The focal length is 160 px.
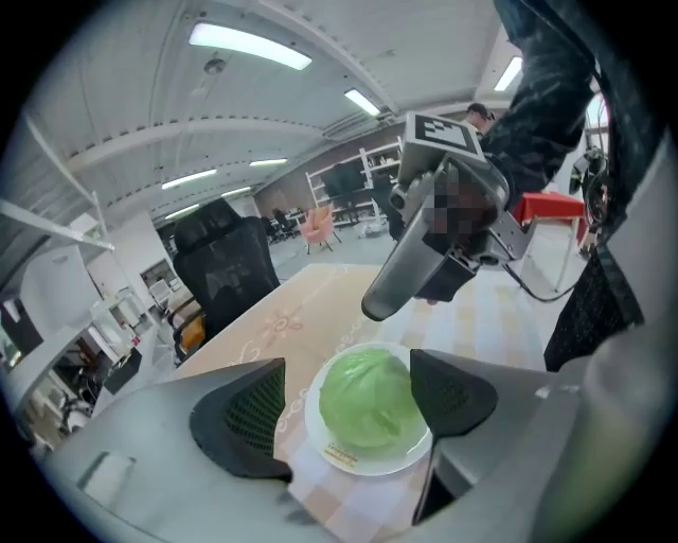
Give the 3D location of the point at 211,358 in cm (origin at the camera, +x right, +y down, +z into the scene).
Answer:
(-28.1, 18.5, 26.1)

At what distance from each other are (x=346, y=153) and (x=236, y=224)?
408.5 centimetres

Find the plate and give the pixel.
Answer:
(360, 458)

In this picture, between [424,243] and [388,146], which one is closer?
[424,243]

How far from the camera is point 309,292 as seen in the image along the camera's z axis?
1.324 ft

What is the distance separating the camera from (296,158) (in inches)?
161.45

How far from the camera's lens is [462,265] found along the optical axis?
0.468 ft

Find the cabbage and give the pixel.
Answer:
(367, 401)

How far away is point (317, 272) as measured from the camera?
0.502 metres

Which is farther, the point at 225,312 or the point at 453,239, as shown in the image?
the point at 225,312

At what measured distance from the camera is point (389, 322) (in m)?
0.250

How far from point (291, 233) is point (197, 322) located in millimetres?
4161

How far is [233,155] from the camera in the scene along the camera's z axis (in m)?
2.726

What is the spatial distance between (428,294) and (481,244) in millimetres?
71

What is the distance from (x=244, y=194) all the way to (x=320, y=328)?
5.725 m

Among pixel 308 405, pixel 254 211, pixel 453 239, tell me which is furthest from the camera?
pixel 254 211

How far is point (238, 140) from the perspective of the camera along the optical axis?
230.5 centimetres

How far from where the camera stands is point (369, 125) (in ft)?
9.795

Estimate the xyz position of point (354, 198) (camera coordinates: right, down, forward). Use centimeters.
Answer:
(30.8, -188.7, 385.9)
